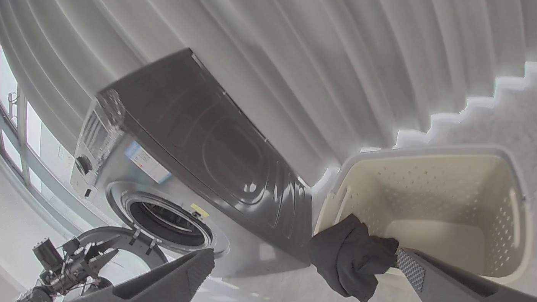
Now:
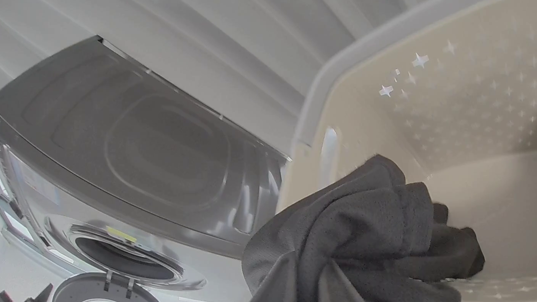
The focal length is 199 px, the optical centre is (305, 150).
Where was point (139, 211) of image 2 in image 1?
[221, 199]
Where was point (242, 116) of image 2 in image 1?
[280, 143]
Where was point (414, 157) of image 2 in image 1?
[386, 207]
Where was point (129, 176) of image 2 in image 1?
[217, 175]
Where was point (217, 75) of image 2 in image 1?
[271, 109]
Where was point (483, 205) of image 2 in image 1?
[420, 248]
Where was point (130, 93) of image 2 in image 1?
[214, 111]
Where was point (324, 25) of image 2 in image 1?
[356, 99]
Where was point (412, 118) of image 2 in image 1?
[389, 188]
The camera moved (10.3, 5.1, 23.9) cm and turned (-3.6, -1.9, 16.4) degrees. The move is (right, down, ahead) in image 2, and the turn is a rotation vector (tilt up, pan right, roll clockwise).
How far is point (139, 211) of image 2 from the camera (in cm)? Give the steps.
In image 1: (221, 199)
Lens distortion: too large to triangulate
Estimated depth ~ 24.6 cm
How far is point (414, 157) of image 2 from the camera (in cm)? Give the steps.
In image 1: (386, 207)
Lens distortion: too large to triangulate
Estimated depth ~ 36.1 cm
